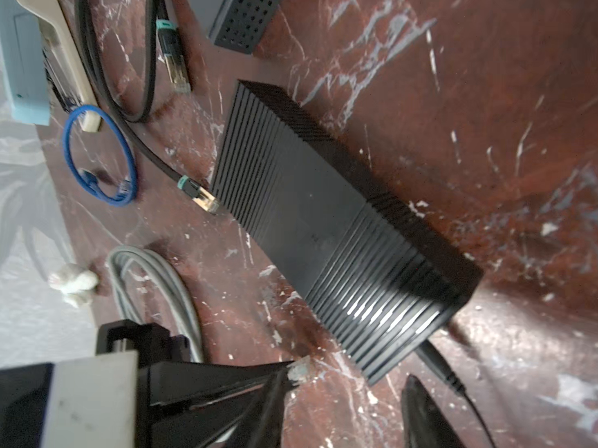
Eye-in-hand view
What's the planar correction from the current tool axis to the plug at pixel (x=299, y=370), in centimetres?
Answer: Left 2.3 cm, down 6.3 cm
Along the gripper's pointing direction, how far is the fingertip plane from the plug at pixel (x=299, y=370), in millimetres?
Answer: 56 mm
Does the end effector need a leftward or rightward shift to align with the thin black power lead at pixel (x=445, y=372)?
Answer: Right
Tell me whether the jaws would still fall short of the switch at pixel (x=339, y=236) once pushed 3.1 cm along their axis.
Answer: Yes
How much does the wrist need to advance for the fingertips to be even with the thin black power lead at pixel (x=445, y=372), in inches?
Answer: 0.7 in
